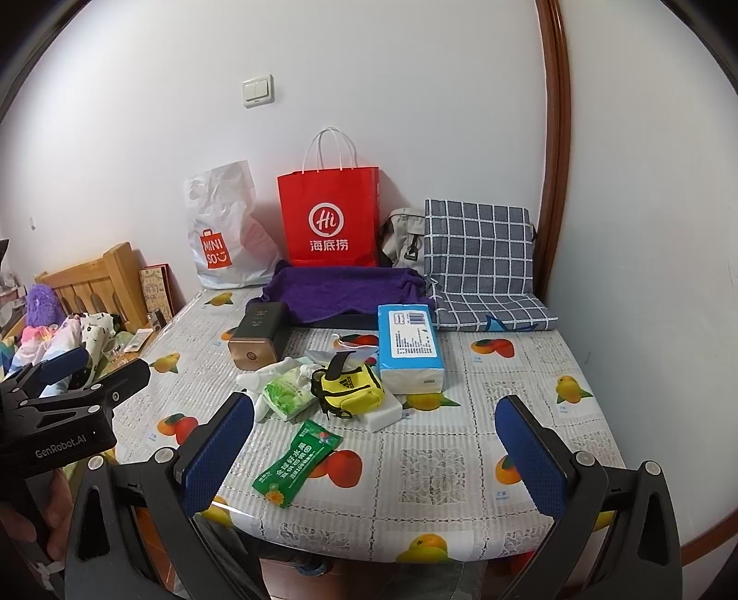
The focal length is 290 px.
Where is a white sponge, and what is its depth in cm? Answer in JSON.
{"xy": [383, 411], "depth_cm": 34.0}
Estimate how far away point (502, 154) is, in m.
0.621
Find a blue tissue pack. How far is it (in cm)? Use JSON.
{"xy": [408, 344], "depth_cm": 41.0}
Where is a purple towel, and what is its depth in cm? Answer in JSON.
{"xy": [346, 286], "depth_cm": 67.2}
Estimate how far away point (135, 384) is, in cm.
12.2
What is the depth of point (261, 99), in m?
0.554
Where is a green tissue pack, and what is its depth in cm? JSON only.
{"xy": [288, 395], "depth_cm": 36.3}
